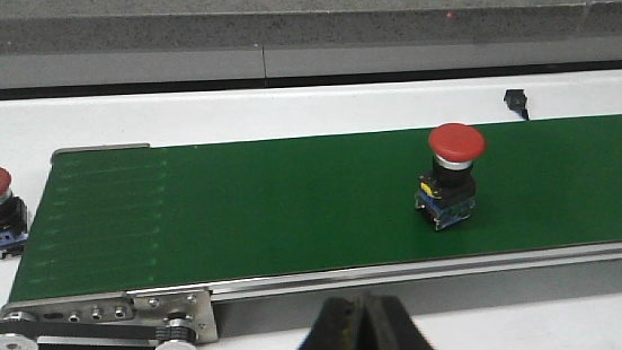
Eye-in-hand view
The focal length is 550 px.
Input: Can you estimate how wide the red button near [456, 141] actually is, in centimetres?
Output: The red button near [456, 141] is approximately 3.8 centimetres in width.
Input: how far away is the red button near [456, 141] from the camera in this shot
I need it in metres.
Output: The depth of the red button near [456, 141] is 0.372 metres.
